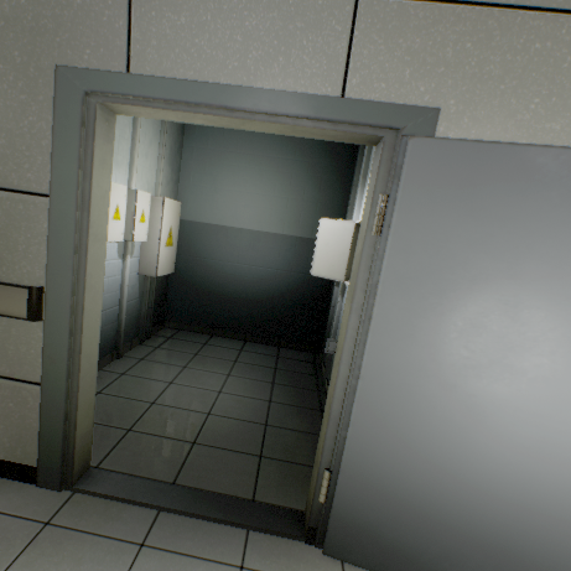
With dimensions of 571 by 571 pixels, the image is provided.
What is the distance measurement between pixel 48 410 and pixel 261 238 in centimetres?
397

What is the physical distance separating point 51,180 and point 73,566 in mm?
1798

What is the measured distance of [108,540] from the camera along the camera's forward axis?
5.89ft

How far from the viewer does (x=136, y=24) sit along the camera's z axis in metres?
1.81

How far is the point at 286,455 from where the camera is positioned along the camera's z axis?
9.47ft

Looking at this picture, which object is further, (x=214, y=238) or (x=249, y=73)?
(x=214, y=238)

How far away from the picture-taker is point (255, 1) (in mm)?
1788

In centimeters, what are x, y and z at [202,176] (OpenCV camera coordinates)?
(-118, -150, 555)

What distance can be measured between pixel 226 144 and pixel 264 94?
3.92 meters

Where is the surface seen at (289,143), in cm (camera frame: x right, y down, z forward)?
(2, -188, 547)

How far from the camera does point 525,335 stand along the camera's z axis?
1.71 metres

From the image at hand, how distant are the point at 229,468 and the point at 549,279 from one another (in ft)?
6.88

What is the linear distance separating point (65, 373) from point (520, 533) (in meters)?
2.29

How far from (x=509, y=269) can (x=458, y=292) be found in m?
0.20

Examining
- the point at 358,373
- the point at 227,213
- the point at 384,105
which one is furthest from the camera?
the point at 227,213

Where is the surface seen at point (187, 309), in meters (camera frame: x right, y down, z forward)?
(-1.47, 0.37, 5.76)

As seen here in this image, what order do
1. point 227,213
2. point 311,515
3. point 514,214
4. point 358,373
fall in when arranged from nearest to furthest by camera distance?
point 514,214 < point 358,373 < point 311,515 < point 227,213

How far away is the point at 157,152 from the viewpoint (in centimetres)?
462

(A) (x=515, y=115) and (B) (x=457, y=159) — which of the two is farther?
(A) (x=515, y=115)

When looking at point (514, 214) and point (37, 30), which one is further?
point (37, 30)

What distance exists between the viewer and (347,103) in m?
1.80

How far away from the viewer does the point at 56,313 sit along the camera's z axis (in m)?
1.93

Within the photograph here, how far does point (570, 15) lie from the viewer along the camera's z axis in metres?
1.77
